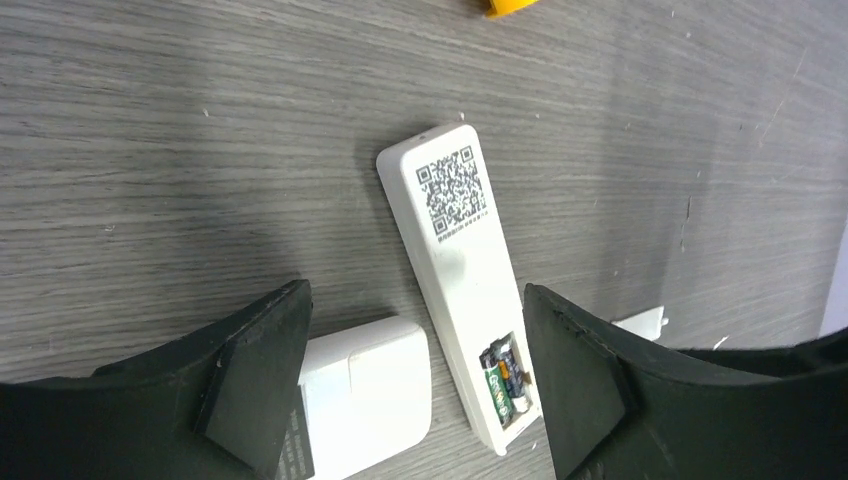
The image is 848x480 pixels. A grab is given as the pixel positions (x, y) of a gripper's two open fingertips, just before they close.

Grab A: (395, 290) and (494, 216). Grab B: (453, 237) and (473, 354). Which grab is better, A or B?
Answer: A

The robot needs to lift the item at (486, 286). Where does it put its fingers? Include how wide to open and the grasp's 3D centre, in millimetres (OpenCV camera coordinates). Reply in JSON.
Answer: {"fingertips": [[368, 277], [521, 299]], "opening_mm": 85, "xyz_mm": [13, 21, 187]}

